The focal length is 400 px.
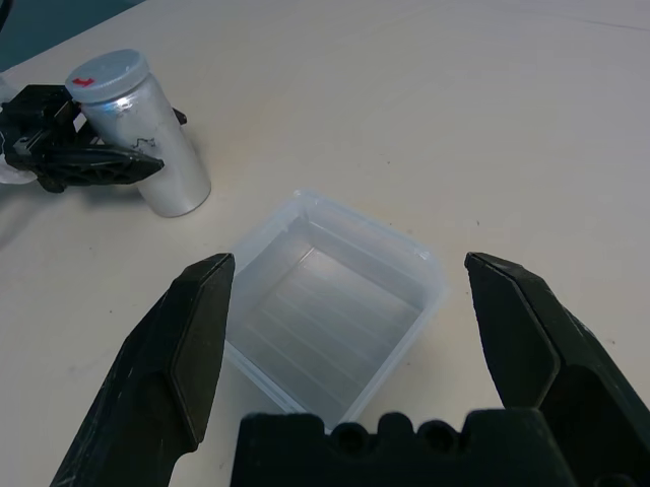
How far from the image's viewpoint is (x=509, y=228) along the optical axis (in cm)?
25.1

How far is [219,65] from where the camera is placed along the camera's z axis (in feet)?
1.634

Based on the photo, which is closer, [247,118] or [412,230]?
[412,230]

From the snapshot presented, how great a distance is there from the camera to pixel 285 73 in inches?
17.54

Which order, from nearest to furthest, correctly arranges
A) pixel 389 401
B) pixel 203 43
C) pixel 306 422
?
pixel 306 422 → pixel 389 401 → pixel 203 43

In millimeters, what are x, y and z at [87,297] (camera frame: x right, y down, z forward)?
(-163, 38, 281)

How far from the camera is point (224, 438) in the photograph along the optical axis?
0.200 m

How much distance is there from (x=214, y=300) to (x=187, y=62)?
0.514 meters

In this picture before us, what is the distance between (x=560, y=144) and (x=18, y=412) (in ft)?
1.293

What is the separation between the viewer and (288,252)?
10.61 inches

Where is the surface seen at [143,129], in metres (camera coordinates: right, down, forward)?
(-0.117, -0.076, 0.266)

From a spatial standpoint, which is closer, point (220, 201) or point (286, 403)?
point (286, 403)

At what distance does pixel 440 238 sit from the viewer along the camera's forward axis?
25.5cm

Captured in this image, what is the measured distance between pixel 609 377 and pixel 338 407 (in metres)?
0.146

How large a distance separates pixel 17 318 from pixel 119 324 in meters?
0.085

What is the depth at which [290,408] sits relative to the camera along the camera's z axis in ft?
0.663

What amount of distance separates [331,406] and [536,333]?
5.42 inches

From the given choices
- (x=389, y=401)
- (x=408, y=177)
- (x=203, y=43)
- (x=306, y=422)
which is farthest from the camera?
(x=203, y=43)

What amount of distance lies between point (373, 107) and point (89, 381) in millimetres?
309

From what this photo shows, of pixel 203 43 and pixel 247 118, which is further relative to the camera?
pixel 203 43

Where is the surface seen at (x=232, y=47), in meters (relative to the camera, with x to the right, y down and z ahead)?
(-0.116, -0.261, 0.529)

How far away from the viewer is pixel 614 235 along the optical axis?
0.764 feet

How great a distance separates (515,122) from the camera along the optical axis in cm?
31.6
